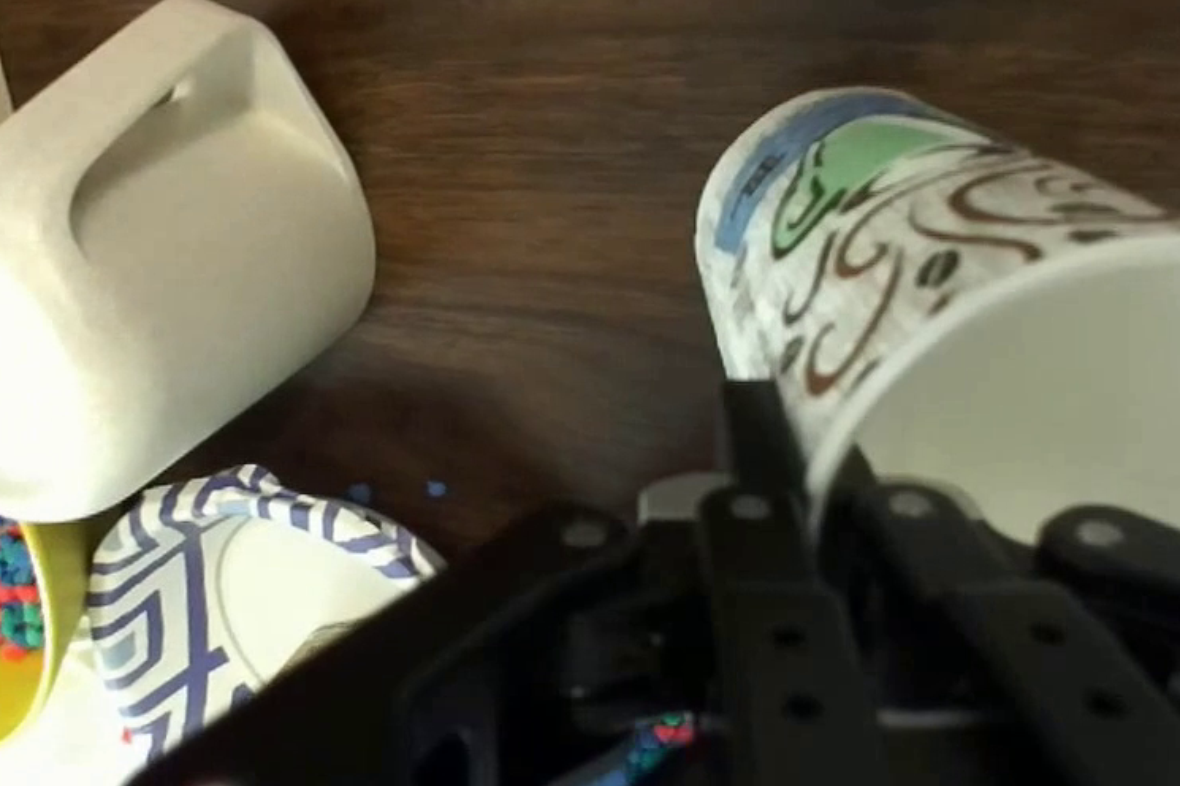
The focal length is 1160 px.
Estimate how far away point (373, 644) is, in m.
0.104
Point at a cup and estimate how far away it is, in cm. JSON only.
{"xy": [894, 262], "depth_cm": 15.3}
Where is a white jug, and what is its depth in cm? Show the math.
Location: (125, 270)
Edges: (0, 125), (222, 422)
Size in the image = sqrt((222 - 0)^2 + (422 - 125)^2) = 371 px
Physical size: about 8.1 cm
Depth = focal length * physical size / size in the image = 1160 * 8.1 / 371 = 25.3 cm
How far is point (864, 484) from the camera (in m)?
0.135
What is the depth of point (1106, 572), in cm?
11.5
